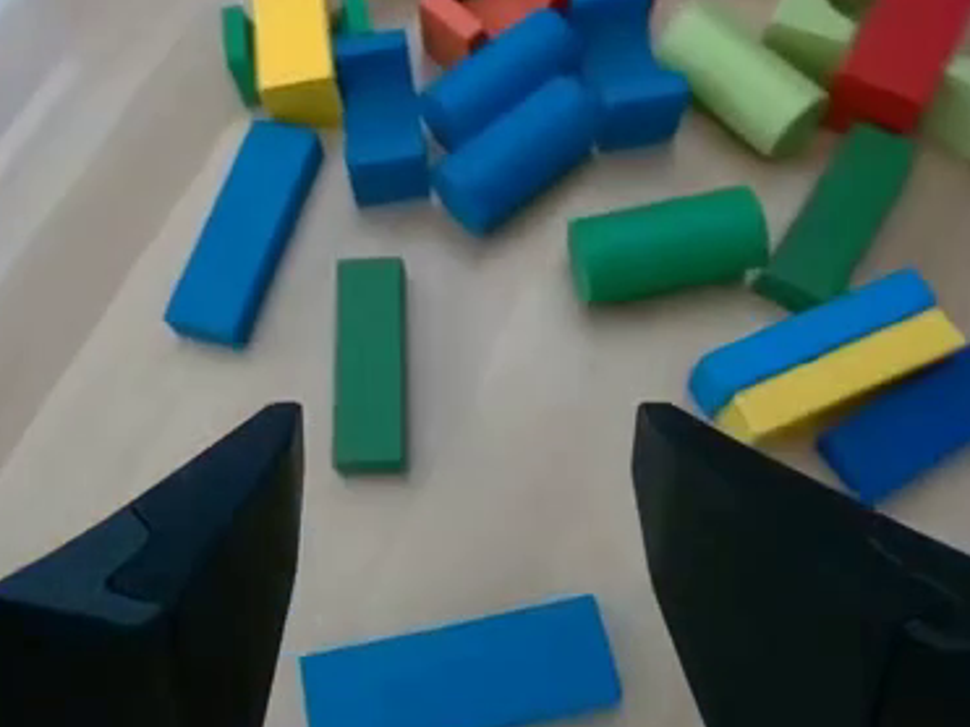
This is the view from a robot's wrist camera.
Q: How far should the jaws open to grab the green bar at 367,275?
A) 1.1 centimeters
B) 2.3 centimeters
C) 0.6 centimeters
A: B)
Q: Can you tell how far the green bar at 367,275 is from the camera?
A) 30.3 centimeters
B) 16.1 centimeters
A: A)
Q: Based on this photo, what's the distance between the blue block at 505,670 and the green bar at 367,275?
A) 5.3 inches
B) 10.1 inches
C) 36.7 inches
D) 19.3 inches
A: A)
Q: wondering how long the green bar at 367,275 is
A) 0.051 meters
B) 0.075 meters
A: B)
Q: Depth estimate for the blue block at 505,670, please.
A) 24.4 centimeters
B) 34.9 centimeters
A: A)
